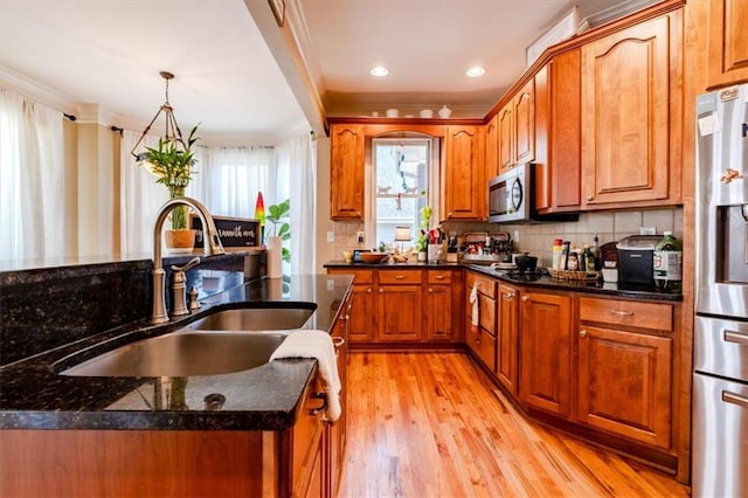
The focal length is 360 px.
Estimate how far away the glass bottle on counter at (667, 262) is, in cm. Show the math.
Endpoints: (668, 231), (666, 292)
True span ≈ 32.8 cm
Span in the image = √((668 - 666)² + (292 - 231)²) = 61 px
Distance = focal length · true span / span in the image = 360 · 32.8 / 61 = 193.6 cm
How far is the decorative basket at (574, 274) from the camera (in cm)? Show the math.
Endpoints: (549, 274), (600, 277)
True span ≈ 33.1 cm
Span in the image = √((600 - 549)² + (277 - 274)²) = 51 px
Distance = focal length · true span / span in the image = 360 · 33.1 / 51 = 233.6 cm
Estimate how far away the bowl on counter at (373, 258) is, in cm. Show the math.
Endpoints: (358, 255), (388, 257)
True span ≈ 31.0 cm
Span in the image = √((388 - 358)² + (257 - 255)²) = 30 px
Distance = focal length · true span / span in the image = 360 · 31.0 / 30 = 372.0 cm
